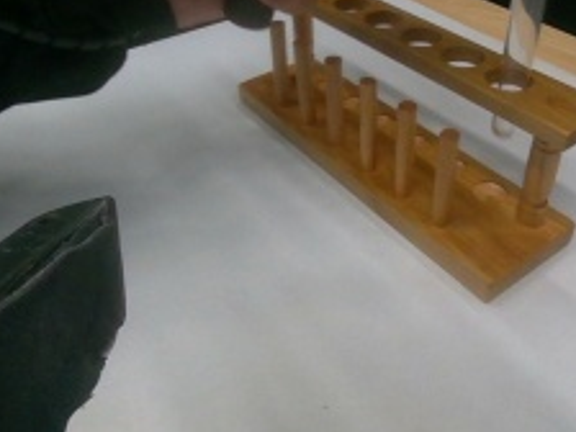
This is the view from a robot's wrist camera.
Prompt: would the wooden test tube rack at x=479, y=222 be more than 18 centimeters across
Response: Nope.

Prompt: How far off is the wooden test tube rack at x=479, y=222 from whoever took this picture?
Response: 29.5 centimeters.

